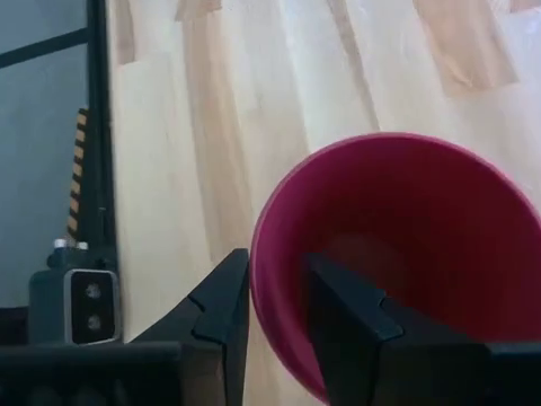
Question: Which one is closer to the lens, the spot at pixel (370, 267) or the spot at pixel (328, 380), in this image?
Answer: the spot at pixel (328, 380)

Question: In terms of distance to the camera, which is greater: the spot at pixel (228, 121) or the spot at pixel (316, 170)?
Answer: the spot at pixel (228, 121)

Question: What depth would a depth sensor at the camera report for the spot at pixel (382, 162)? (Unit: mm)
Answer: around 116 mm

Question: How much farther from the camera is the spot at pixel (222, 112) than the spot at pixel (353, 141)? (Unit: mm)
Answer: around 154 mm

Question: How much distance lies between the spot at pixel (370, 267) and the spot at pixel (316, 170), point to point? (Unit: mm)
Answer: around 60 mm

